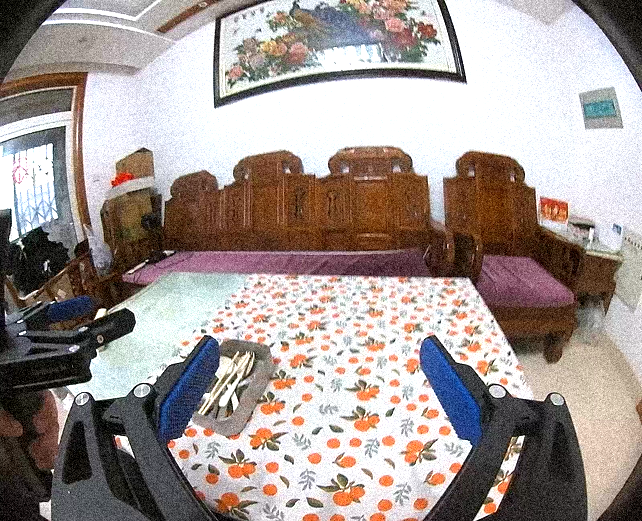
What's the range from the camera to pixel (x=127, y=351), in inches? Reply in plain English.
21.2 in.

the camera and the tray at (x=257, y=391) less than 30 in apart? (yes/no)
yes

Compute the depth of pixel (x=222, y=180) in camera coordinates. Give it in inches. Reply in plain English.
Roughly 67.5 in.

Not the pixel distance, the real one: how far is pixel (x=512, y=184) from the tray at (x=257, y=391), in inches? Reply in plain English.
Just about 67.9 in.

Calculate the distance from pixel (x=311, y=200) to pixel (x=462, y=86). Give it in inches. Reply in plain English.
approx 51.7 in

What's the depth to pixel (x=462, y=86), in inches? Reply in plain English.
The depth is 41.4 in.

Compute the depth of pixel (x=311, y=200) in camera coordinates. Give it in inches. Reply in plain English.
Looks like 60.6 in.

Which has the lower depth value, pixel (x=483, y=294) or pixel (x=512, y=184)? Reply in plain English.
Looks like pixel (x=483, y=294).

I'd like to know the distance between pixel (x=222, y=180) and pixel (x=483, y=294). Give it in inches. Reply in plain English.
About 72.6 in apart.

